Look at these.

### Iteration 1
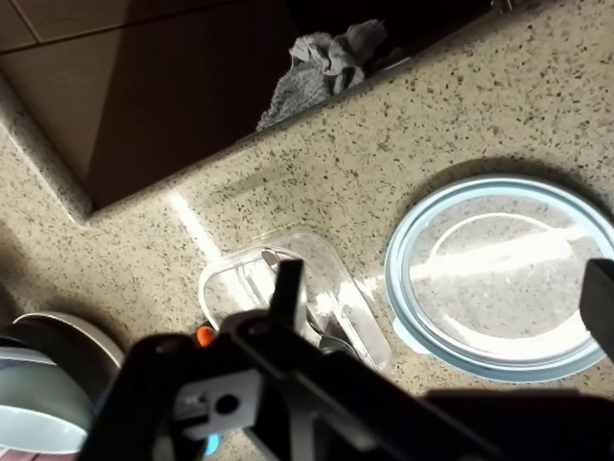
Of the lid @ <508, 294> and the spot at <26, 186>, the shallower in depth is the lid @ <508, 294>.

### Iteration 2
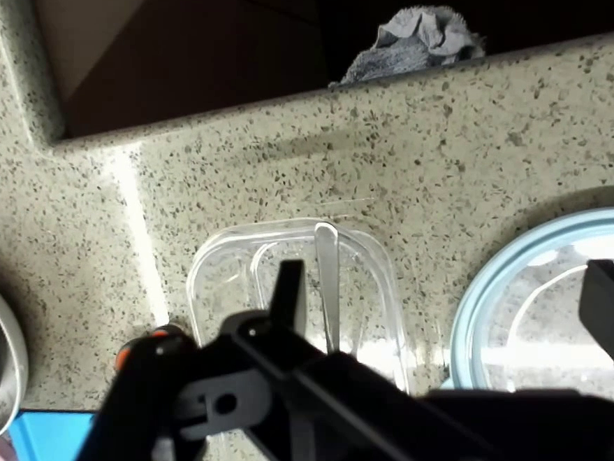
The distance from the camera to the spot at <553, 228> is 0.274 m.
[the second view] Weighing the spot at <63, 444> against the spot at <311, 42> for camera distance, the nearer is the spot at <63, 444>.
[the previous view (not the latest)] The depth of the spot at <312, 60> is 0.469 m.
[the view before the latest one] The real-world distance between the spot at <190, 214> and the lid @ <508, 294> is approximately 0.294 m.
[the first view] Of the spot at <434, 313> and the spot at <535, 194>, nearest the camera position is the spot at <535, 194>.
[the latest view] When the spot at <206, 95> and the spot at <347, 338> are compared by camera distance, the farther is the spot at <206, 95>.
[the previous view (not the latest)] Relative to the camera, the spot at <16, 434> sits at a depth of 0.616 m.
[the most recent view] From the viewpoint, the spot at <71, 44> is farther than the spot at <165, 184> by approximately 0.074 m.
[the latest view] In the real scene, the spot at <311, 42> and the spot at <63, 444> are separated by 0.806 m, point to point.
